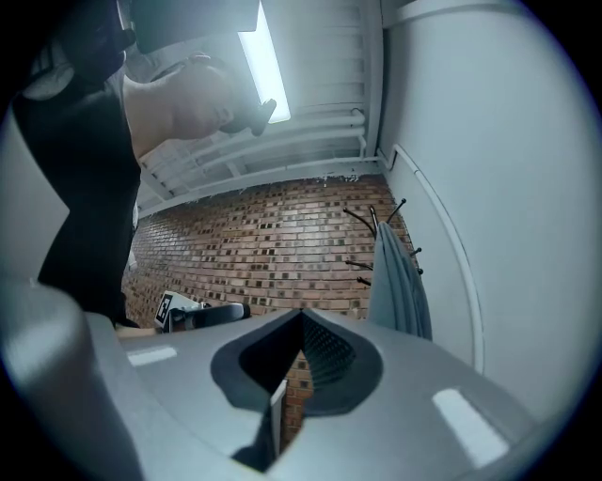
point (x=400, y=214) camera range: 101.8 centimeters.
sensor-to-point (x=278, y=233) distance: 113.6 centimeters.
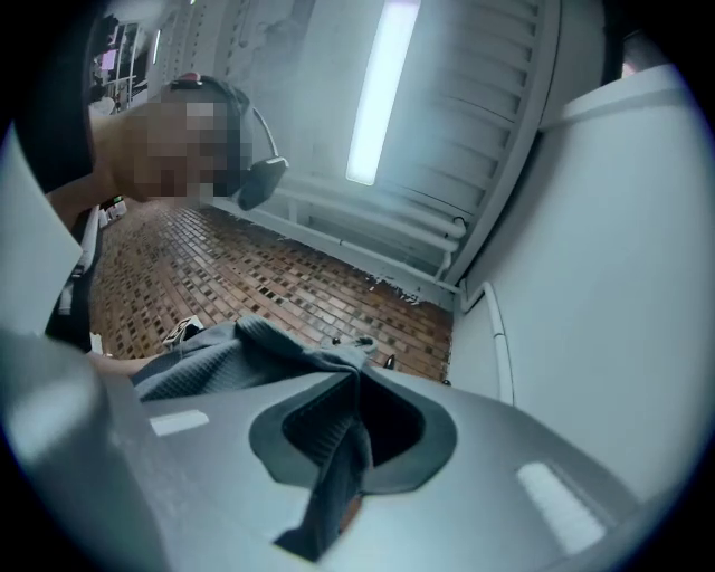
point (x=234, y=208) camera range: 175.9 centimeters.
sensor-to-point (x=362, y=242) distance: 169.9 centimeters.
